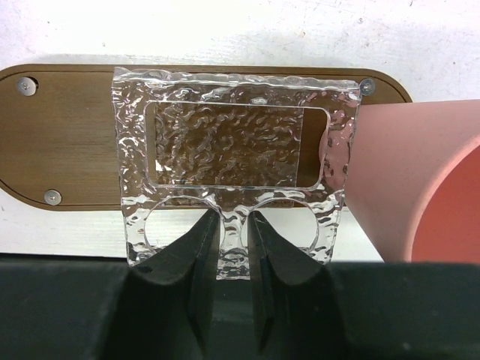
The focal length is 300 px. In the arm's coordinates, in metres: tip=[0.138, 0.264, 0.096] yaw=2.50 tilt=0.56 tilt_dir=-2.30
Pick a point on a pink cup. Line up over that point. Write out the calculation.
Pink cup: pixel (420, 187)
Spot straight below the gripper: (232, 216)
Offset right in the picture ≈ 0.054 m
Offset up in the picture ≈ 0.034 m
Picture right, in the arm's axes = (cos(yaw), sin(yaw)) = (cos(2.50), sin(2.50)) = (-0.801, 0.598)
Picture up, in the arm's axes = (-sin(yaw), cos(yaw)) = (-0.598, -0.801)
Move = offset right * picture right + offset up * picture up = 0.054 * (-0.801, 0.598) + 0.034 * (-0.598, -0.801) = (-0.064, 0.005) m
Target = tip + move = (0.138, 0.264) + (-0.064, 0.005) = (0.074, 0.269) m
Distance to move = sqrt((-0.064)^2 + 0.005^2) = 0.064 m
Lined up already (within 0.02 m)? 0.064 >= 0.02, so no
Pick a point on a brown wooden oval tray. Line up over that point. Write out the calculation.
Brown wooden oval tray: pixel (68, 142)
Spot straight below the gripper: (232, 216)
Offset right in the picture ≈ -0.109 m
Offset up in the picture ≈ 0.026 m
Picture right, in the arm's axes = (cos(yaw), sin(yaw)) = (cos(2.50), sin(2.50)) = (-0.801, 0.598)
Picture up, in the arm's axes = (-sin(yaw), cos(yaw)) = (-0.598, -0.801)
Move = offset right * picture right + offset up * picture up = -0.109 * (-0.801, 0.598) + 0.026 * (-0.598, -0.801) = (0.072, -0.086) m
Target = tip + move = (0.138, 0.264) + (0.072, -0.086) = (0.210, 0.178) m
Distance to move = sqrt(0.072^2 + (-0.086)^2) = 0.112 m
Lined up already (within 0.02 m)? 0.112 >= 0.02, so no
